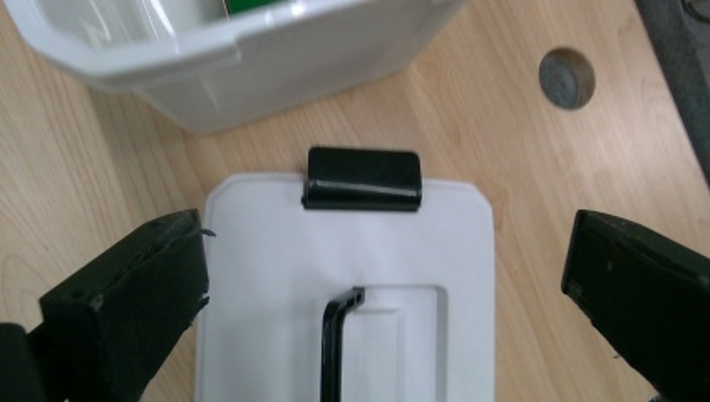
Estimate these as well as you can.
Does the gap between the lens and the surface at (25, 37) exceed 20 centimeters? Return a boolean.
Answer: false
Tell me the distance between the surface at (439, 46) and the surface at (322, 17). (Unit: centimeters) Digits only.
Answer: 16.6
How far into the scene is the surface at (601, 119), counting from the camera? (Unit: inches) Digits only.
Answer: 11.0
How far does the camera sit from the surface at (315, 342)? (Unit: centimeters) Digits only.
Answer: 22.3
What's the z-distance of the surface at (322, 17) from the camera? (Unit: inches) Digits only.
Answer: 4.6
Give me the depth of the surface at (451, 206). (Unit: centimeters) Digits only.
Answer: 24.8
